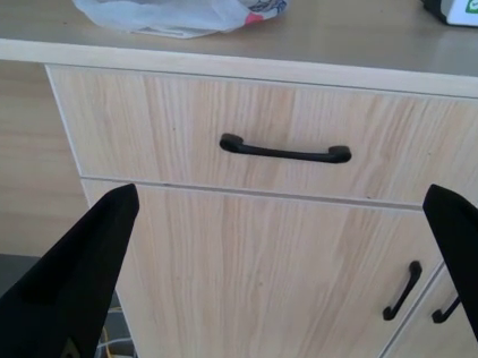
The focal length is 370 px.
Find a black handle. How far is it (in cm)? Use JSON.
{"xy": [232, 145], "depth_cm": 35.8}
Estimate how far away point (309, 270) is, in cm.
51.5
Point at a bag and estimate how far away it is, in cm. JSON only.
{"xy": [182, 18], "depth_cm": 31.4}
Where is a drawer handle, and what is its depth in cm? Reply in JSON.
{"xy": [440, 316], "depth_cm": 55.2}
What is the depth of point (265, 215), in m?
0.443
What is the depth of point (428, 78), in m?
0.313
